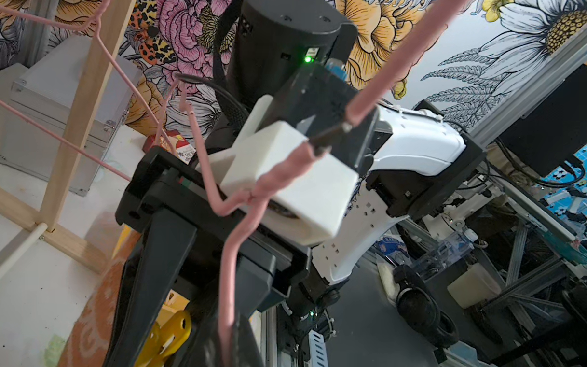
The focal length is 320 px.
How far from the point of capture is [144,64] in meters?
0.726

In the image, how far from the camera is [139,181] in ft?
0.484

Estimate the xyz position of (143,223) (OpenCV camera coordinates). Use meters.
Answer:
(-0.076, 0.019, 0.153)

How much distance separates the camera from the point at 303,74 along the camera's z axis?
0.106 meters

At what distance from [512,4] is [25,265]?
1.000 meters

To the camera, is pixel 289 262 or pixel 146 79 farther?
pixel 146 79

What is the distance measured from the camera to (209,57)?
28.78 inches

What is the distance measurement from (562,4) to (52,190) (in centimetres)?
100.4

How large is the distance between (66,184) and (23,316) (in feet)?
0.553

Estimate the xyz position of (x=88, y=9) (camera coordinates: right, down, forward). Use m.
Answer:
(-0.473, -0.378, 0.647)

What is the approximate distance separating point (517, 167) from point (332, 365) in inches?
26.04

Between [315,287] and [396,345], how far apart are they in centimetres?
35.7

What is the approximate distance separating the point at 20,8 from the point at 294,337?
865mm

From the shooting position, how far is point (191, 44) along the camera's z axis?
71.2 cm

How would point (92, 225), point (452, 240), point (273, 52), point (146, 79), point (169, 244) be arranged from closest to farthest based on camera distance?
point (169, 244) → point (273, 52) → point (92, 225) → point (146, 79) → point (452, 240)

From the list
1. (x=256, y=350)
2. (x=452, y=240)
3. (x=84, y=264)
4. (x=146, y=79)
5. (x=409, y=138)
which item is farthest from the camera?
(x=452, y=240)

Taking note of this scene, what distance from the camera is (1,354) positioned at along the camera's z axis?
345 mm

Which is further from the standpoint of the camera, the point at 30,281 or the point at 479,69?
the point at 479,69

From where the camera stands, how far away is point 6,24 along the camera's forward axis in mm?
561

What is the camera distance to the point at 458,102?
2.798 feet

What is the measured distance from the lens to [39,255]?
1.432ft

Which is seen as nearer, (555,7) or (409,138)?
(409,138)

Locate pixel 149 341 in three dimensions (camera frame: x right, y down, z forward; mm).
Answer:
(-70, 71, 152)
